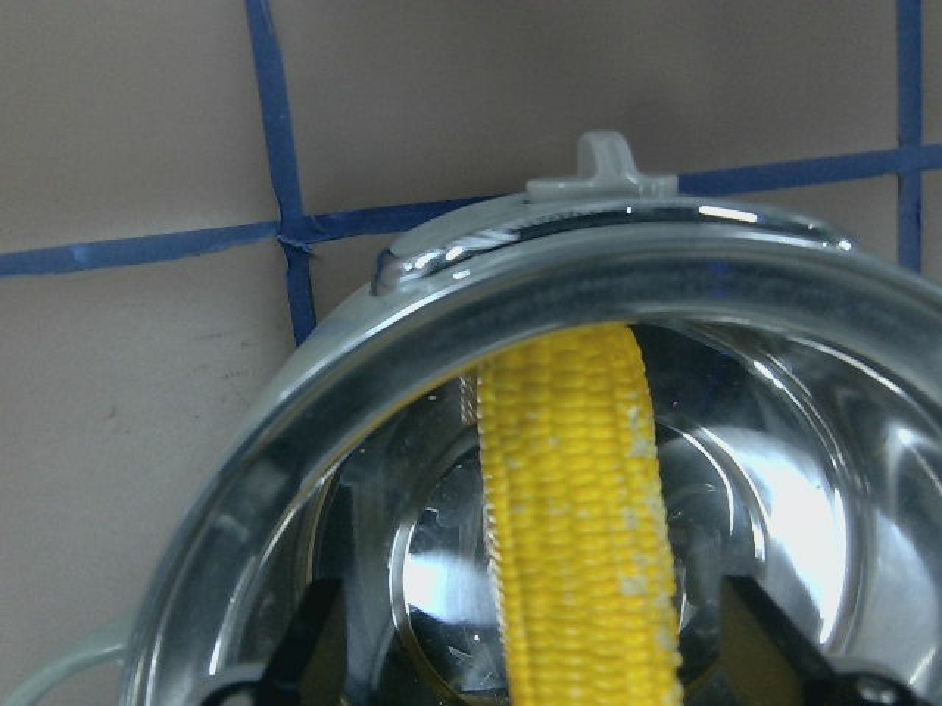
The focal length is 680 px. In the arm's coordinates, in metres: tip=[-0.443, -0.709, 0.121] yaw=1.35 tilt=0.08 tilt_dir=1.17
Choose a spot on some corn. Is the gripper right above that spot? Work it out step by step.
Corn: at (577, 525)
Where the gripper would land: (511, 546)
Gap right in the picture: about 0.019 m
Gap up in the picture: about 0.006 m
Picture right, in the arm's axes = (cos(yaw), sin(yaw)) = (cos(1.35), sin(1.35)) = (0.219, 0.976)
Picture up, in the arm's axes = (-sin(yaw), cos(yaw)) = (-0.976, 0.219)
Move = gap right * picture right + gap up * picture up = 0.019 * (0.219, 0.976) + 0.006 * (-0.976, 0.219) = (-0.002, 0.020) m
Target = tip + move = (-0.443, -0.709) + (-0.002, 0.020) = (-0.445, -0.689) m
Length of the move = sqrt((-0.002)^2 + 0.020^2) = 0.02010 m
Lined up (within 0.02 m)? 0.02010 >= 0.02, so no
